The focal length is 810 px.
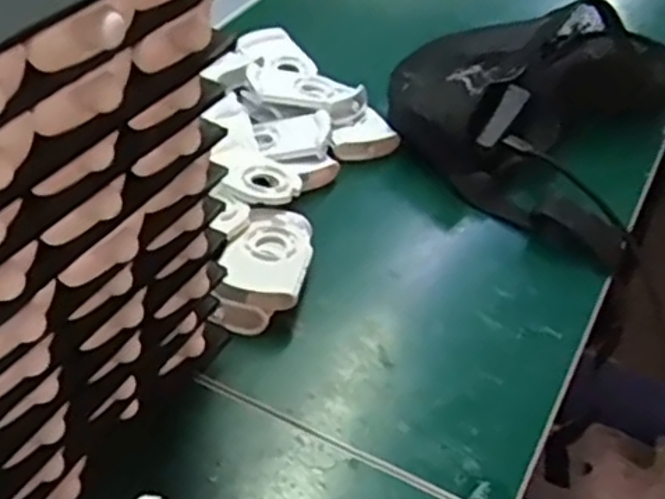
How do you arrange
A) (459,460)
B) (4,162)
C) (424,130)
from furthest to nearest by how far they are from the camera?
(424,130) → (459,460) → (4,162)

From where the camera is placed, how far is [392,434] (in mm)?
480

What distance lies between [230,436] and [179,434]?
3.0cm

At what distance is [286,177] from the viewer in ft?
2.030

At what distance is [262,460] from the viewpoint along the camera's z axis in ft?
1.499

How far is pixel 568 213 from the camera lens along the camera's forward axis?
23.61 inches

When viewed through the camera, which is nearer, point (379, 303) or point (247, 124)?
point (379, 303)

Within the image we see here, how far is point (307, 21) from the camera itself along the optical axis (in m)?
1.493

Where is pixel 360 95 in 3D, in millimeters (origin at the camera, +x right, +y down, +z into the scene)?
(23, -136, 727)

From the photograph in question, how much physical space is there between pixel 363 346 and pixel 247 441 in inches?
4.19

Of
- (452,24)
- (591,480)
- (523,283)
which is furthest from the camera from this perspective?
(452,24)

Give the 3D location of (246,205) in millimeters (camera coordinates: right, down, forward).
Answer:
(-64, -32, 590)

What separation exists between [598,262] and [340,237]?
190 mm

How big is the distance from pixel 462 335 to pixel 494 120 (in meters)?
0.207

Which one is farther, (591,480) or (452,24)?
(452,24)

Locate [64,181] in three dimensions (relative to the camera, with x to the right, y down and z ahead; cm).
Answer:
(-10.9, -2.7, 32.1)

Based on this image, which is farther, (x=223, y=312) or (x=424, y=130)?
(x=424, y=130)

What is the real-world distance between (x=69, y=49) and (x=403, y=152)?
1.408 feet

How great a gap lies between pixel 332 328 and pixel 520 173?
0.223 metres

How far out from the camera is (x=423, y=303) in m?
0.565

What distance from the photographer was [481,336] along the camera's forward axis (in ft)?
1.788

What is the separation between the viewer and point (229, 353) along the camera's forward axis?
517 millimetres

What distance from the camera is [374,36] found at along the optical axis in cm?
150.3
